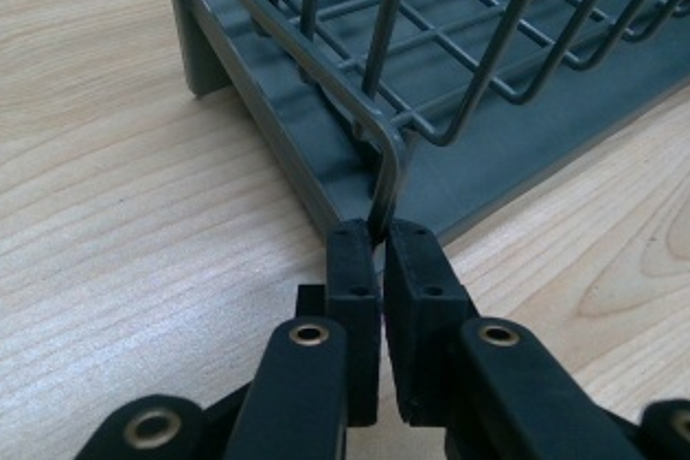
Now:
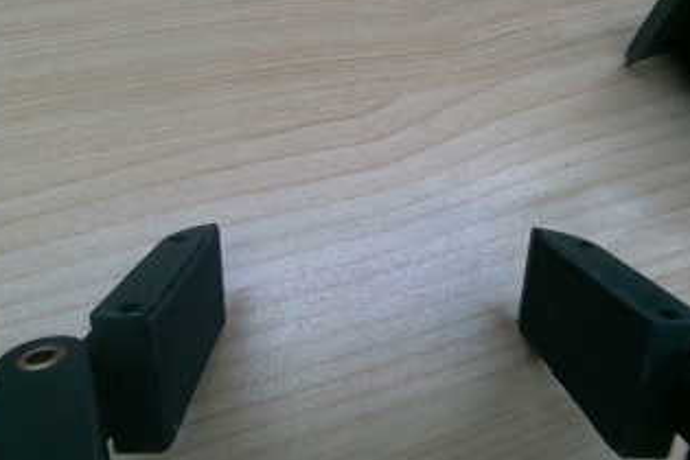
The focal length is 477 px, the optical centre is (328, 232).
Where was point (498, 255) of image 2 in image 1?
[30, 299]
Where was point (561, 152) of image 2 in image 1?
[119, 188]
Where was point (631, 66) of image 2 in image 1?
[202, 100]
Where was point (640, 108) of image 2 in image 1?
[205, 137]
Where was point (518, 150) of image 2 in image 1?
[75, 192]
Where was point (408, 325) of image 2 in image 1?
out of view
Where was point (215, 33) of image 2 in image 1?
out of view
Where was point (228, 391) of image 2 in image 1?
out of view
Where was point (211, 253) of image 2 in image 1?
on the gripper
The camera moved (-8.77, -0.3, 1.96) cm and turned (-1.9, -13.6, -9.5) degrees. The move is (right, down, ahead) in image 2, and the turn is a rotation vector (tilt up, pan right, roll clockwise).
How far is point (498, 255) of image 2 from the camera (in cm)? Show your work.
Same point in image 1: (30, 299)
Lens distortion: small
With the camera's turn undone = (30, 299) rotated by (1.9, 13.6, 9.5) degrees = (165, 241)
Shift in x = 165 - 498 = -333 px
Pixels from centre = 165 - 328 = -163 px
Depth = (focal length * move right - pixels from centre * move ahead) / shift = (477 * (-8.77) - (-163) * 1.96) / (-333) = (-4183.29 - (-319.48)) / (-333) = -3863.81 / (-333) = 11.6 cm
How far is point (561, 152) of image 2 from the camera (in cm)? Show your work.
Same point in image 1: (119, 188)
Lens distortion: small
With the camera's turn undone = (119, 188) rotated by (1.9, 13.6, 9.5) degrees = (253, 153)
Shift in x = 253 - 561 = -308 px
Pixels from centre = 253 - 328 = -75 px
Depth = (focal length * move right - pixels from centre * move ahead) / shift = (477 * (-8.77) - (-75) * 1.96) / (-308) = (-4183.29 - (-147)) / (-308) = -4036.29 / (-308) = 13.1 cm
